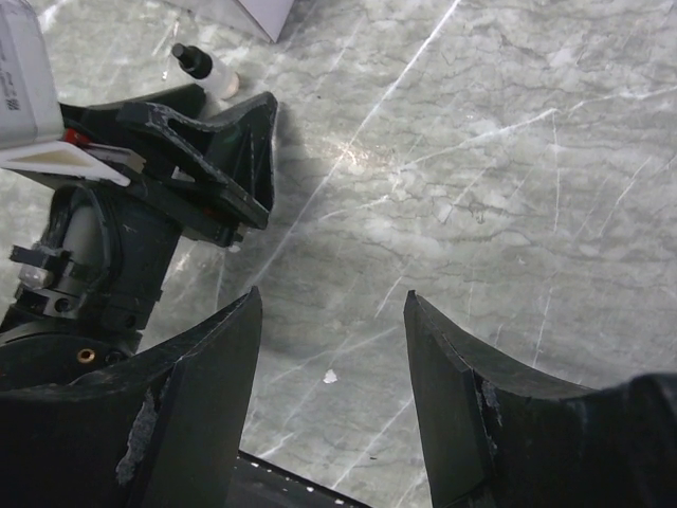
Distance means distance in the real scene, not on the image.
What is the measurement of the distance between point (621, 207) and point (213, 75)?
0.812ft

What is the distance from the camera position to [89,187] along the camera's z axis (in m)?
0.170

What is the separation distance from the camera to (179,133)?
0.583 feet

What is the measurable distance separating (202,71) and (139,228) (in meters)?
0.112

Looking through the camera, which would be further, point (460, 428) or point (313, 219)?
point (313, 219)

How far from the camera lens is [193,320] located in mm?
293

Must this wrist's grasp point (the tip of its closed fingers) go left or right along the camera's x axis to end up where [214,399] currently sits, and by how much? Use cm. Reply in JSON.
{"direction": "left", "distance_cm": 2.6}

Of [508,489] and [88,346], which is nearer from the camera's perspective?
[508,489]

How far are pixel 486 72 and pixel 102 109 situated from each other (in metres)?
0.211

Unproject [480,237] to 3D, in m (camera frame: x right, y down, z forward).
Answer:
(0.079, -0.008, 0.245)

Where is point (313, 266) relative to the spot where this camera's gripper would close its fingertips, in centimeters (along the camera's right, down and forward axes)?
(-1.6, -0.9, 12.1)

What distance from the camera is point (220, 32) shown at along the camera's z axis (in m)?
0.281

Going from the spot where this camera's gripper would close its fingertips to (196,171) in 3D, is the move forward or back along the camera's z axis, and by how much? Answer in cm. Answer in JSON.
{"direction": "forward", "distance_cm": 3.8}

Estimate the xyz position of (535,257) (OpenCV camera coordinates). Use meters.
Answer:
(0.109, 0.003, 0.238)

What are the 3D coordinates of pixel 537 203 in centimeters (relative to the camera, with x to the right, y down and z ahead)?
(10.9, -2.7, 23.7)

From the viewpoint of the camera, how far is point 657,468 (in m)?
0.033

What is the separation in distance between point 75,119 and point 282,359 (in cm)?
18.0

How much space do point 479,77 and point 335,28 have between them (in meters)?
0.096

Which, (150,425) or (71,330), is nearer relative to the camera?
(150,425)

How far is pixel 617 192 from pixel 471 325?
0.358ft

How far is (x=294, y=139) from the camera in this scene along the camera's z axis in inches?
10.65

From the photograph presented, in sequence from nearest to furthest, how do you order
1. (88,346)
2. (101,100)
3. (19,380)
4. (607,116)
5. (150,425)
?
(150,425), (19,380), (88,346), (607,116), (101,100)

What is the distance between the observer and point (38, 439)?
4.8 centimetres

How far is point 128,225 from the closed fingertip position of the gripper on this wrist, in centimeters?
10.2

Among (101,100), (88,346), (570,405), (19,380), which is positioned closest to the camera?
(570,405)

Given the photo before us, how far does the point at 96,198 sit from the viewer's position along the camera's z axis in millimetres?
172

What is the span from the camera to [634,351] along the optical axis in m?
0.227
